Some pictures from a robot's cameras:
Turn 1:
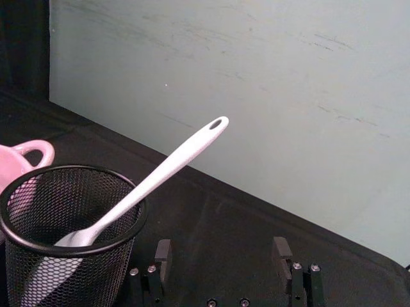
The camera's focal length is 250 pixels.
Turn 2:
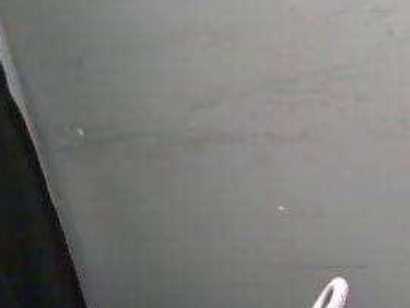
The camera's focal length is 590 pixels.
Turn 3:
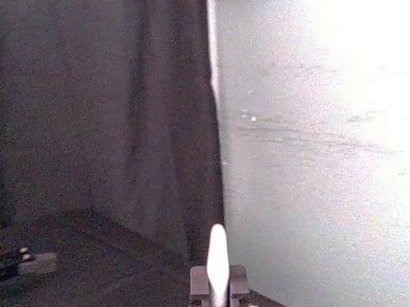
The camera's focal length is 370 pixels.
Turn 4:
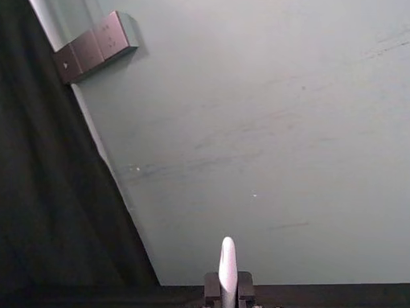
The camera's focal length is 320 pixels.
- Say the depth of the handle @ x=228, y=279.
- 14.6cm
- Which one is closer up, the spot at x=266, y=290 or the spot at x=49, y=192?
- the spot at x=266, y=290
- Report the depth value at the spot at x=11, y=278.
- 80.6cm
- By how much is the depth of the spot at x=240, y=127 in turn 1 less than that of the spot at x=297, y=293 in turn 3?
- 12.4cm
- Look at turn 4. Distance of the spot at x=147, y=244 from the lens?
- 98.2cm
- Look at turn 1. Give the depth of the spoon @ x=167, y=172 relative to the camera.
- 18.3cm
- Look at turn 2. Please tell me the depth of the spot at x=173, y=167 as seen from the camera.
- 89.2cm
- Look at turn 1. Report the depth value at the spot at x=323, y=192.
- 71.2cm
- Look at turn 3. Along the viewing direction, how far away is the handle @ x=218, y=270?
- 14.8cm
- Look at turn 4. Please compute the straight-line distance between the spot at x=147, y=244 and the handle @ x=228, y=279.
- 88.7cm
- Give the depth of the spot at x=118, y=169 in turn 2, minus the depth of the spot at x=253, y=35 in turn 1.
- 32.5cm
